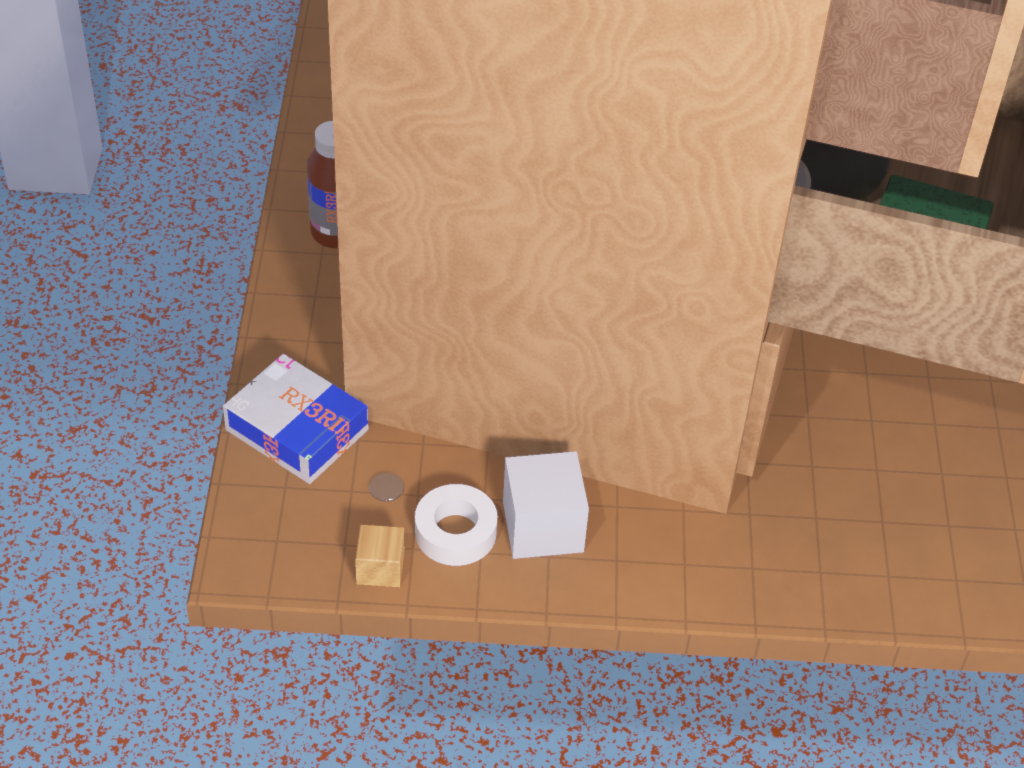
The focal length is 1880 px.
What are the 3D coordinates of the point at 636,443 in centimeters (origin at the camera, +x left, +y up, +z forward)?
(-9.0, -4.3, 136.3)

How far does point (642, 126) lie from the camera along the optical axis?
114.5cm

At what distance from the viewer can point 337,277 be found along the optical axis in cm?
153.6

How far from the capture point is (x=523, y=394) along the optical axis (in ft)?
4.464

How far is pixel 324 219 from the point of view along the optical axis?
1535 millimetres

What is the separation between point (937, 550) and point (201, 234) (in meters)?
1.617

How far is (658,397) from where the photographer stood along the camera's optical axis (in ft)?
4.330

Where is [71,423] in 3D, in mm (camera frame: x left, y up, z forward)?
(588, -53, 2513)

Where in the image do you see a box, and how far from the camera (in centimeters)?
(296, 418), 139.7 centimeters

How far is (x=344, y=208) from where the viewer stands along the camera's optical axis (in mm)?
1275

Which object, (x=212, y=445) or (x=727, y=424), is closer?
(x=727, y=424)

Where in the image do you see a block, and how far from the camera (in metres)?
(380, 555), 1.316 metres

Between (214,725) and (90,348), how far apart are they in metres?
0.637

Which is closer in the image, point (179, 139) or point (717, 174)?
point (717, 174)

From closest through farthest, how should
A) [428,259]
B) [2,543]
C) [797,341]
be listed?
[428,259]
[797,341]
[2,543]

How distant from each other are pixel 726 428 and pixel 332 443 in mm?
292

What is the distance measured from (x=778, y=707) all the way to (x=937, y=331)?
111.5cm

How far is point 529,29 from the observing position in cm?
111.7

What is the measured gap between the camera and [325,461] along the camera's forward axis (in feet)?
4.581
